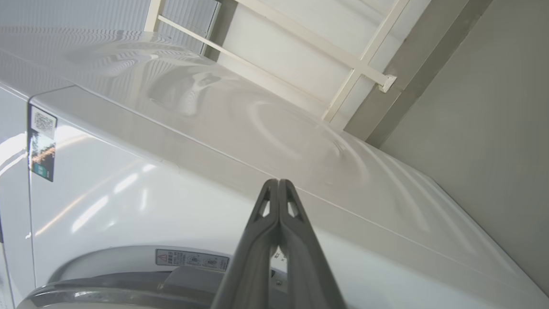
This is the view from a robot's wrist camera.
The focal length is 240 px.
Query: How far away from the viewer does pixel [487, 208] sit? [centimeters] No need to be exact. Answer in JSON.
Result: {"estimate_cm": 52}
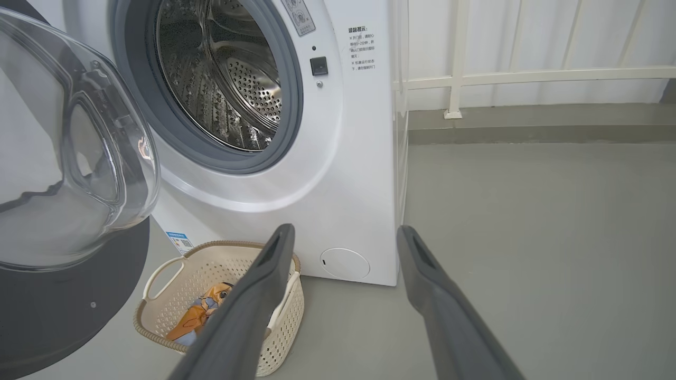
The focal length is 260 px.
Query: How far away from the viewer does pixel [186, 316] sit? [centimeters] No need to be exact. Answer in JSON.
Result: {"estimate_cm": 51}
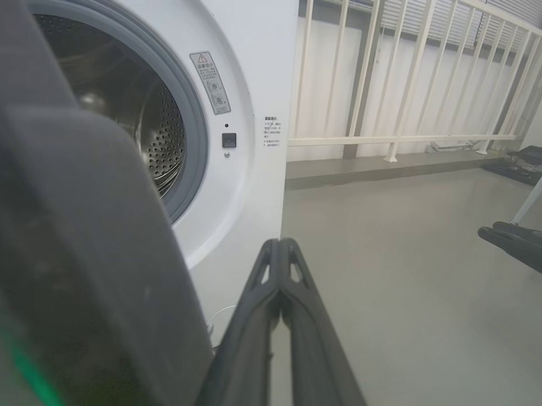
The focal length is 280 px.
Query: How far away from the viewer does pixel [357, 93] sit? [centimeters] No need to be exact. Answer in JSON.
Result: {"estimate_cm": 145}
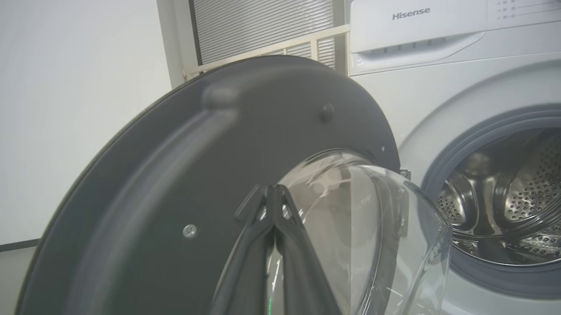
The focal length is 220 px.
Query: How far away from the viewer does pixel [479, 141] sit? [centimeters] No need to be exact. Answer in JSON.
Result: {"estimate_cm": 33}
